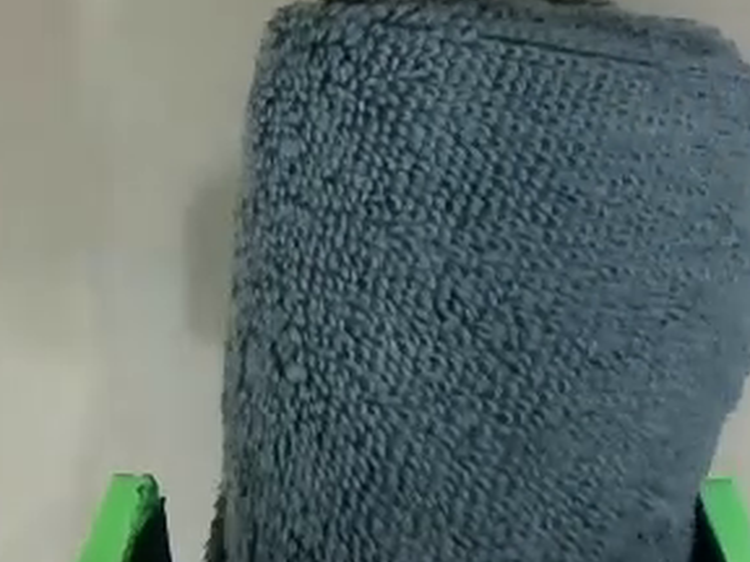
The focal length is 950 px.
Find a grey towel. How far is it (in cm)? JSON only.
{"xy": [501, 362], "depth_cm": 10.1}
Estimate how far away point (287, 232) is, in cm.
10.0
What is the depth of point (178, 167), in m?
0.17
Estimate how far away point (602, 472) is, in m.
0.10
